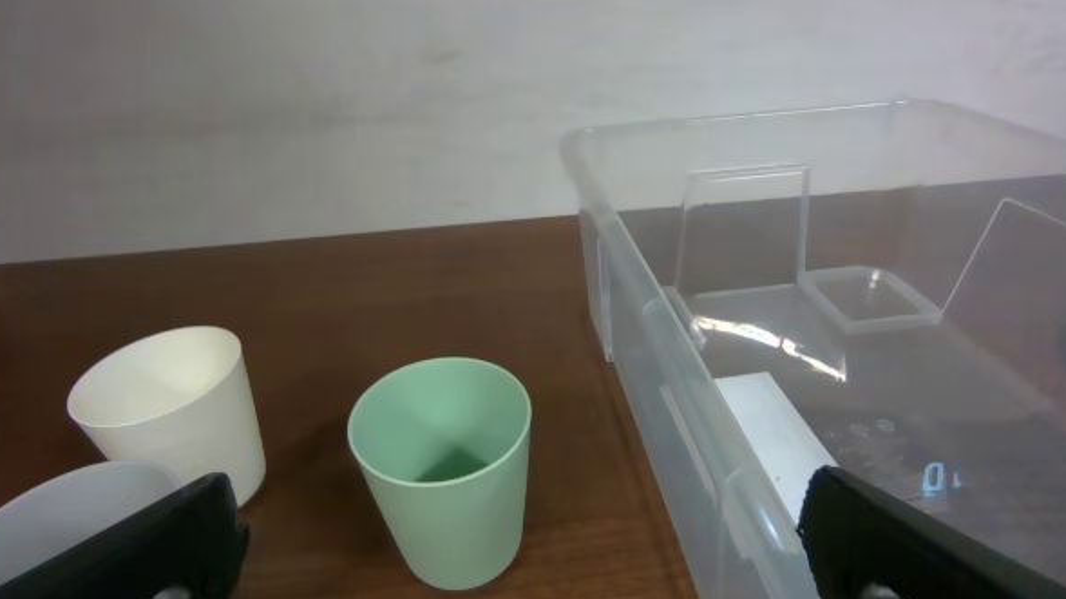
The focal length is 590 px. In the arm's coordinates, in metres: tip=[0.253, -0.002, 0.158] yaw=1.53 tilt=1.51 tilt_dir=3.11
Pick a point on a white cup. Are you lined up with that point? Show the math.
White cup: at (190, 418)
Where the gripper would land if lowered vertically: below the image
Offset right in the image ≈ -0.161 m
Offset up in the image ≈ 0.136 m
Image right, in the arm's axes = (cos(yaw), sin(yaw)) = (cos(1.53), sin(1.53)) = (0.041, 0.999)
Image up, in the arm's axes = (-sin(yaw), cos(yaw)) = (-0.999, 0.041)
Move = offset right × image right + offset up × image up = -0.161 × (0.041, 0.999) + 0.136 × (-0.999, 0.041) = (-0.142, -0.155) m
Goal = tip + move = (0.253, -0.002) + (-0.142, -0.155) = (0.111, -0.157) m
Distance to move = √((-0.142)² + (-0.155)²) = 0.210 m
Lined up (within 0.02 m)? 0.210 ≥ 0.02, so no
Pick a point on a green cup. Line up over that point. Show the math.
Green cup: at (440, 420)
Where the gripper would land if lowered vertically: below the image
Offset right in the image ≈ -0.051 m
Offset up in the image ≈ 0.155 m
Image right, in the arm's axes = (cos(yaw), sin(yaw)) = (cos(1.53), sin(1.53)) = (0.041, 0.999)
Image up, in the arm's axes = (-sin(yaw), cos(yaw)) = (-0.999, 0.041)
Move = offset right × image right + offset up × image up = -0.051 × (0.041, 0.999) + 0.155 × (-0.999, 0.041) = (-0.157, -0.045) m
Goal = tip + move = (0.253, -0.002) + (-0.157, -0.045) = (0.096, -0.047) m
Distance to move = √((-0.157)² + (-0.045)²) = 0.163 m
Lined up before the move (within 0.02 m)? 0.163 ≥ 0.02, so no
